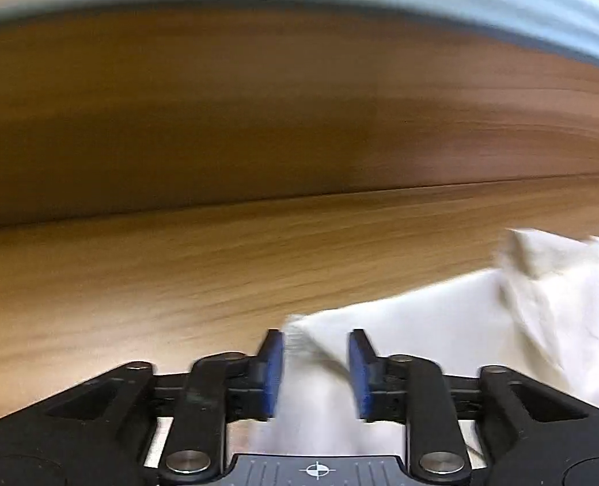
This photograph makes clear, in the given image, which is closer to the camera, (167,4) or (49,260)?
(167,4)

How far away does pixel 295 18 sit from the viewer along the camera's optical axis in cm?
20.8

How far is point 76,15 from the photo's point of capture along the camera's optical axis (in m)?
0.17

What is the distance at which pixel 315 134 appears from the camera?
274 millimetres

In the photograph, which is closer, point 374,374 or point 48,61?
point 374,374

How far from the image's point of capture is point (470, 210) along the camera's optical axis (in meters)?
0.34

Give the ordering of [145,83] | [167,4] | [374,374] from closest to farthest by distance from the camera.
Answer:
[374,374]
[167,4]
[145,83]

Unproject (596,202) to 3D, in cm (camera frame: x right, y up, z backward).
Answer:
(32.5, 4.3, -39.1)

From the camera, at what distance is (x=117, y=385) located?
0.09 m

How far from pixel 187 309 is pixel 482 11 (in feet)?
0.89

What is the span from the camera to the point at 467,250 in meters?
0.31

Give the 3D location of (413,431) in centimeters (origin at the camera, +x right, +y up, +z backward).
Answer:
(1.9, -3.2, -6.7)

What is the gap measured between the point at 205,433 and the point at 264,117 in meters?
0.21

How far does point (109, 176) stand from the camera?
25.2 cm

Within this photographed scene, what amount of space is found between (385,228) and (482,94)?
0.12 meters

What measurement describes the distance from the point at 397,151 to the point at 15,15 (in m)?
0.26

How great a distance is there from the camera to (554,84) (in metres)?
0.29
